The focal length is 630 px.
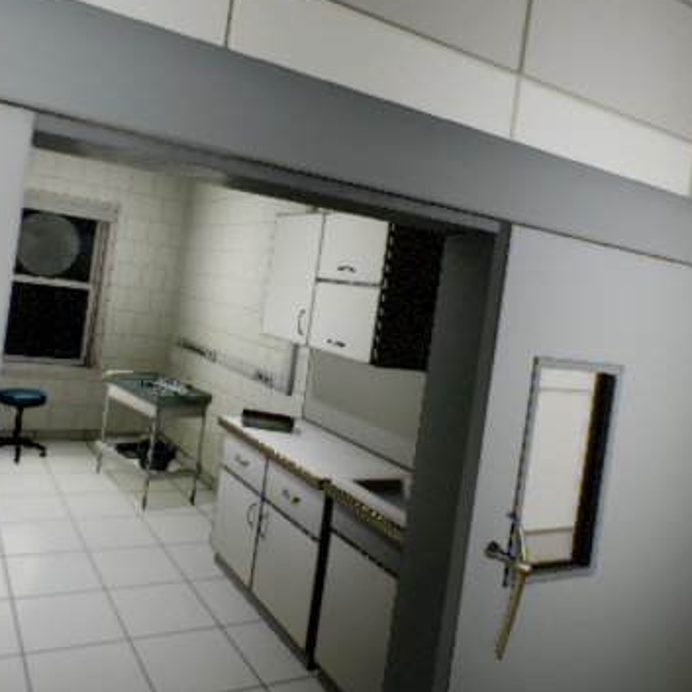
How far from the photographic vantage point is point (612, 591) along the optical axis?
99.4 inches

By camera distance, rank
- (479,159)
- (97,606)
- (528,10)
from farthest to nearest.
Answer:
(97,606) → (528,10) → (479,159)

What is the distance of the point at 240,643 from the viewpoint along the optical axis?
3.32m

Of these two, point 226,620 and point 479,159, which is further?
point 226,620

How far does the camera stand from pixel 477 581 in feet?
6.91

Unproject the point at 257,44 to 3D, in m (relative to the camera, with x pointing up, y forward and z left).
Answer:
(0.77, 1.50, 0.23)

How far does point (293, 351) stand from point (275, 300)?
0.61 m

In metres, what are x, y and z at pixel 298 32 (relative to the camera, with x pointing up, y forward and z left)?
(0.82, 1.56, 0.13)

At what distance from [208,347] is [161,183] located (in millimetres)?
1917

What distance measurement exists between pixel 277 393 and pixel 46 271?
9.76ft

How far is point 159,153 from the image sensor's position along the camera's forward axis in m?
1.37

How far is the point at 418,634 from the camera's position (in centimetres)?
222

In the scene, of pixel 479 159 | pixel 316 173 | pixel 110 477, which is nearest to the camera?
pixel 316 173

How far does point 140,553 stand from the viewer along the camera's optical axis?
4.06 metres

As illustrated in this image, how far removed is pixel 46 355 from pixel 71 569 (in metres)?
2.98

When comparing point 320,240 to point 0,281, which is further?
point 320,240

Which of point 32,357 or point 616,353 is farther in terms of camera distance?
point 32,357

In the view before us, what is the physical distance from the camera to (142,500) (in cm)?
494

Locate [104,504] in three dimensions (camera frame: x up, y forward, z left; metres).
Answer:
(-1.20, 4.72, 1.86)

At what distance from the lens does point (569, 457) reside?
243 centimetres

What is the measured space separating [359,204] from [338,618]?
2.05 meters

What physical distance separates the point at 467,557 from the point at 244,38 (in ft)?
5.38

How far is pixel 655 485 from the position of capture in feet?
8.51
